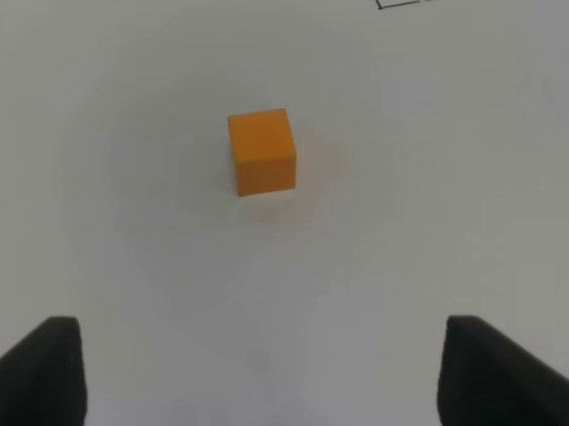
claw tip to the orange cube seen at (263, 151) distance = 255 millimeters
